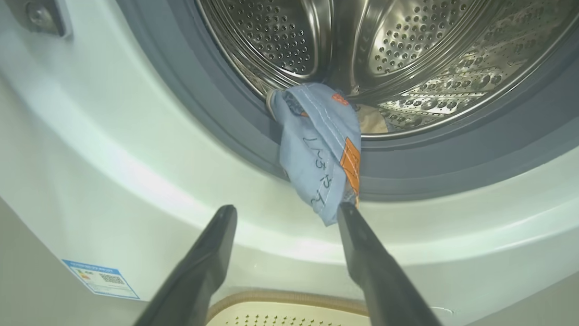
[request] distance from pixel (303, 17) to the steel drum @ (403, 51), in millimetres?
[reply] 176
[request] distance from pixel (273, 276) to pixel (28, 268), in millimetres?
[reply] 403
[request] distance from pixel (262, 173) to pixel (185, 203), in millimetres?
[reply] 72
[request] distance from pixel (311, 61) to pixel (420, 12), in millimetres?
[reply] 181
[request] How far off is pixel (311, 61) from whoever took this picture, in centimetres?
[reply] 44.2
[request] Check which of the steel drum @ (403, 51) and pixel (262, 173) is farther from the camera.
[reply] steel drum @ (403, 51)
